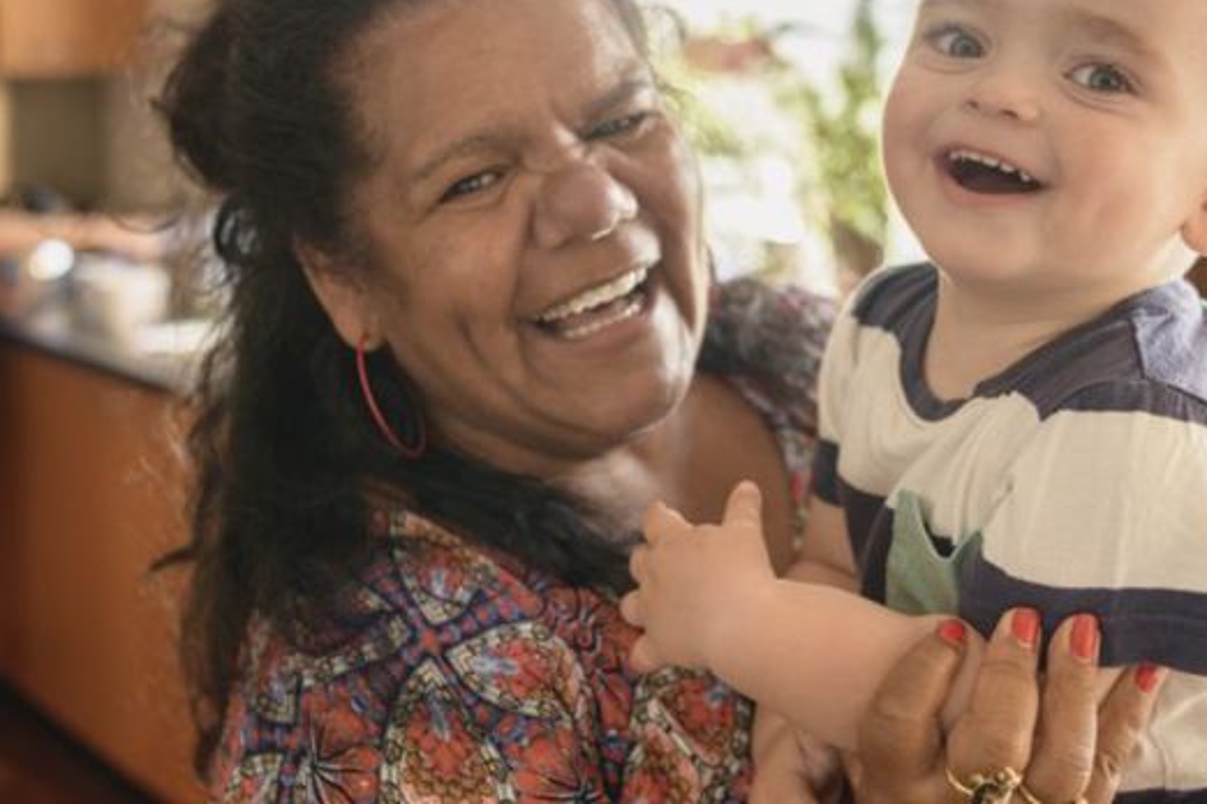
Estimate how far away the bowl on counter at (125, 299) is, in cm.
386.1
